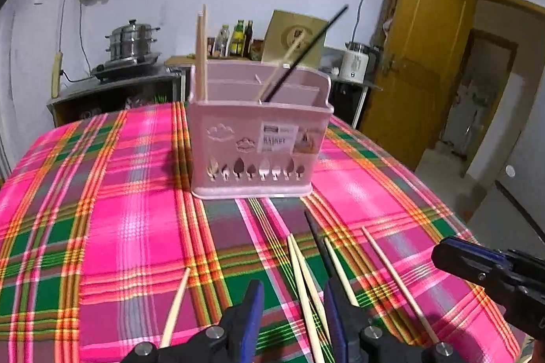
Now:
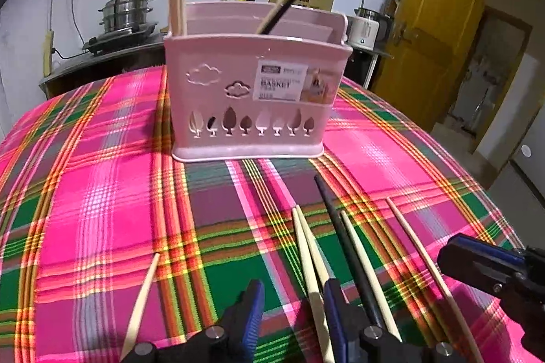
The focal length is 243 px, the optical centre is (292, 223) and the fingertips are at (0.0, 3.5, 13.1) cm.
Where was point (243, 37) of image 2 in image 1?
[250, 106]
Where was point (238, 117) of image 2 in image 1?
[245, 165]
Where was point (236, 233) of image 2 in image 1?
[246, 254]
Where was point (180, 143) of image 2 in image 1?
[200, 184]
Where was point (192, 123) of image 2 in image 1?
[210, 169]
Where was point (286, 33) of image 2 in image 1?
[282, 100]
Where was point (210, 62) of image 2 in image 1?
[225, 123]
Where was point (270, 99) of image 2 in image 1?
[270, 152]
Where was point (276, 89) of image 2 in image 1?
[275, 144]
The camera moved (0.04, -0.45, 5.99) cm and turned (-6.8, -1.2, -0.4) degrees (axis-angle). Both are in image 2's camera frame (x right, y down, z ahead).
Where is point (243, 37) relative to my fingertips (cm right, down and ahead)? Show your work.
Match in image 1: (250, 106)
Lens distortion: too large to triangulate
Depth ≈ 12.5 cm
Right of the camera ≈ -3.3 cm
Down from the camera ≈ -12.5 cm
Offset = (right, down, depth) - fingertips = (-3.3, -12.5, 12.5) - (0.0, 3.5, 13.1) = (-3.3, -16.0, -0.6) cm
Is that point where the fingertips would close? no
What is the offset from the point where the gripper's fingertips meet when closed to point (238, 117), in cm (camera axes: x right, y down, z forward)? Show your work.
Match in image 1: (245, 165)
Lens distortion: too large to triangulate
Depth ≈ 17.9 cm
Right of the camera ≈ -4.4 cm
Down from the camera ≈ -8.6 cm
Offset = (right, down, depth) - fingertips = (-4.4, -8.6, 17.9) - (0.0, 3.5, 13.1) = (-4.4, -12.1, 4.8) cm
Is that point where the fingertips would close? no
